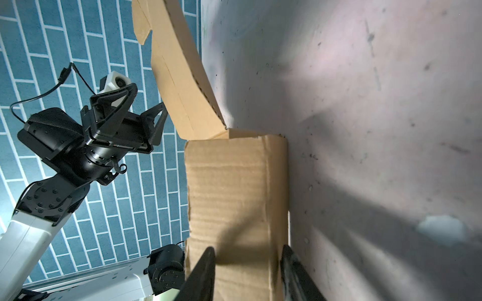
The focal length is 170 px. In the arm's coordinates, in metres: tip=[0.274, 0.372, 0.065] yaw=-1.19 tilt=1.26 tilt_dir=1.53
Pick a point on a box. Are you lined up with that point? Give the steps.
Box: at (236, 161)
Spot straight below the gripper: (243, 254)
Offset right in the image ≈ -0.002 m
Offset up in the image ≈ 0.048 m
Image right, in the arm's axes = (cos(yaw), sin(yaw)) = (cos(-1.19), sin(-1.19)) = (0.372, -0.928)
Image up, in the arm's axes = (-sin(yaw), cos(yaw)) = (0.928, 0.372)
Move = offset right · image right + offset up · image up = -0.002 · (0.372, -0.928) + 0.048 · (0.928, 0.372) = (0.044, 0.020) m
New position = tip + move = (0.274, 0.372) + (0.044, 0.020) = (0.318, 0.392) m
Length of the move = √(0.044² + 0.020²) = 0.048 m
Lined up (within 0.02 m)? 0.048 ≥ 0.02, so no
